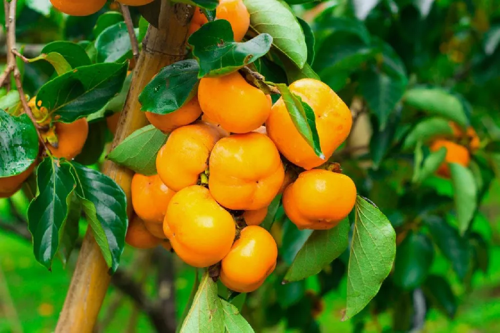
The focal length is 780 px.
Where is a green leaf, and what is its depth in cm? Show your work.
Position in the image: (368, 256)
Edge pixels: (357, 312), (375, 207)
Span in the image = sqrt((375 - 357)**2 + (312 - 207)**2) = 107 px
Real span ~ 9.3 cm
Distance = focal length * real span / span in the image = 780 * 9.3 / 107 = 67.8 cm
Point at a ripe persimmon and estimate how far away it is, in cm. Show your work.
Position in the image: (325, 123)
Edge pixels: (285, 156), (335, 93)
Span in the image = sqrt((335 - 285)**2 + (156 - 93)**2) = 80 px
Real span ~ 6.6 cm
Distance = focal length * real span / span in the image = 780 * 6.6 / 80 = 64.3 cm
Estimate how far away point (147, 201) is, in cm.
70.6
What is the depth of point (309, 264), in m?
0.710
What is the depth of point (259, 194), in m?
0.639
